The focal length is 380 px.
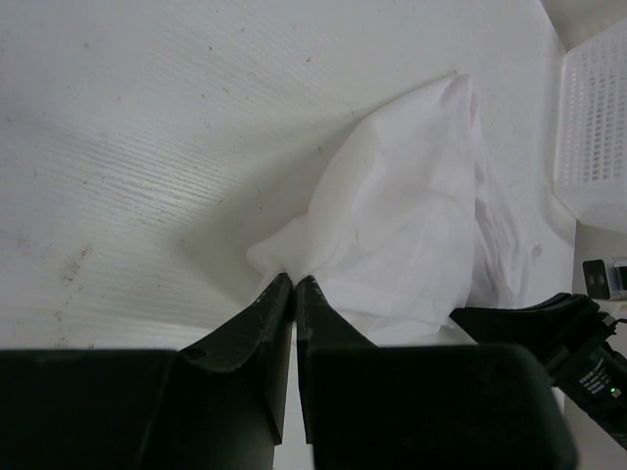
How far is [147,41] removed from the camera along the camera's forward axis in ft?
0.65

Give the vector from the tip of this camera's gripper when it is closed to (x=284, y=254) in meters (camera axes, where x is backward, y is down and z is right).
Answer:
(-0.094, -0.008, -0.009)

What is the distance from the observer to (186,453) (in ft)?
0.14

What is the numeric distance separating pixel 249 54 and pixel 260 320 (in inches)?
7.94

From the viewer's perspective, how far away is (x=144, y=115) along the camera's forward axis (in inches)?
7.83

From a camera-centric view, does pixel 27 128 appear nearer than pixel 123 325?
Yes

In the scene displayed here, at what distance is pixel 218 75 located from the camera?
22.7 cm

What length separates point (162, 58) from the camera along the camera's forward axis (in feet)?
0.67

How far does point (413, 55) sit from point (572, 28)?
0.51 metres

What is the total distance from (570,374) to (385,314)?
0.18 metres

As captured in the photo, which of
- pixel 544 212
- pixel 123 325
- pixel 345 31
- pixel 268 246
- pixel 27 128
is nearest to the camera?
pixel 27 128

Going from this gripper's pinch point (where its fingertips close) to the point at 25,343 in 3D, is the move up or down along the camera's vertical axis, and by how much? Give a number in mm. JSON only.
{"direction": "down", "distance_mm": 29}

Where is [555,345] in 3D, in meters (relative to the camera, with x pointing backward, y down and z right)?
(-0.345, 0.096, 0.228)

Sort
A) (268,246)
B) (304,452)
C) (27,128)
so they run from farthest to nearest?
(304,452)
(268,246)
(27,128)

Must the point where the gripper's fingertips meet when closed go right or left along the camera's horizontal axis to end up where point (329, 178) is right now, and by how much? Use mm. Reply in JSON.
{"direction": "right", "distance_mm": 22}

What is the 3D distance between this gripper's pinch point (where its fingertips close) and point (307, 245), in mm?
96

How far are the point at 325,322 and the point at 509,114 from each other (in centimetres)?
53.8

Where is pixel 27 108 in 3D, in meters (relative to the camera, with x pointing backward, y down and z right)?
(-0.166, -0.058, -0.122)

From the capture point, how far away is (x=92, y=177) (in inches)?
7.20

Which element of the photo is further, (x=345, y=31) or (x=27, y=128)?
(x=345, y=31)

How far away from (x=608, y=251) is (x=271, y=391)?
879mm

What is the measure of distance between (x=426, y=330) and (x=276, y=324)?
0.30m

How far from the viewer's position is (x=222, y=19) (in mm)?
228

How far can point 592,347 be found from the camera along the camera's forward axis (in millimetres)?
332

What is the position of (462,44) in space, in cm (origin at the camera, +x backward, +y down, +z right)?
(-42.6, -22.1, 17.6)

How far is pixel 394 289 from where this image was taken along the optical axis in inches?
12.19

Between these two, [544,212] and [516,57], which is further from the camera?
[544,212]
